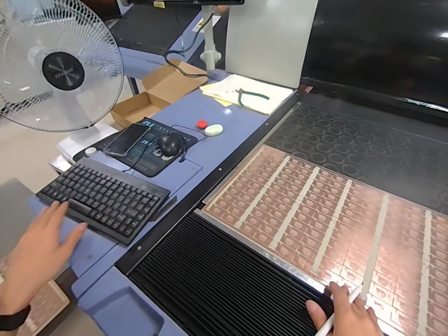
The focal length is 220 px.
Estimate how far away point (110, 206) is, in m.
0.52
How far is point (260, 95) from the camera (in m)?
0.90
